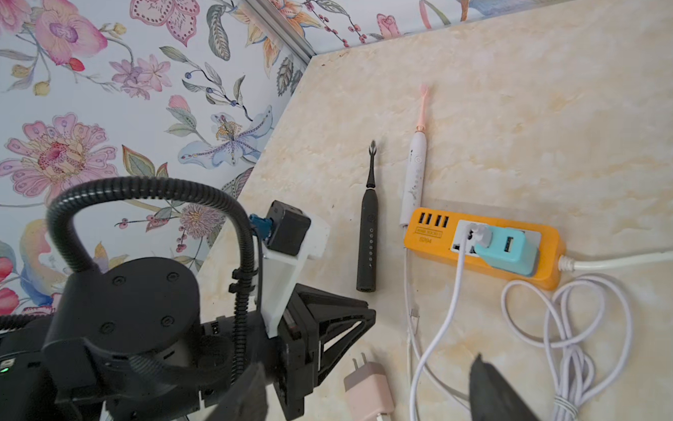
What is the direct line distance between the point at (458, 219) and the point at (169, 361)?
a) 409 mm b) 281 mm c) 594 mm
b)

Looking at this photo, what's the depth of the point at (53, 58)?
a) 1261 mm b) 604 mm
b)

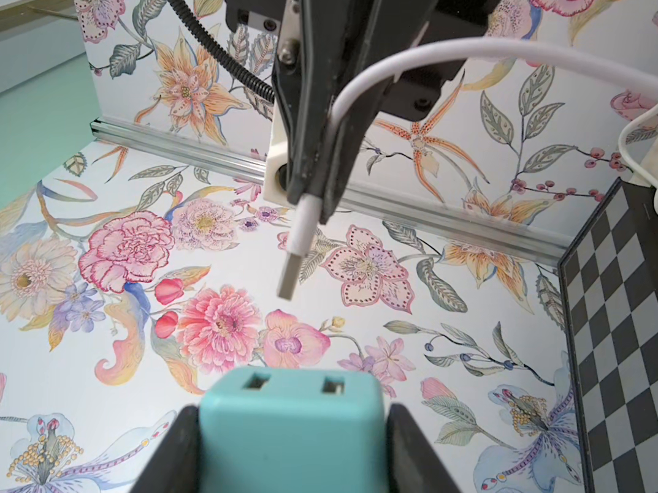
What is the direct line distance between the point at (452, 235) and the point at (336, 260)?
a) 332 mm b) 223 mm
b)

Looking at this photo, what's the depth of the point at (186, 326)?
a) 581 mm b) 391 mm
a)

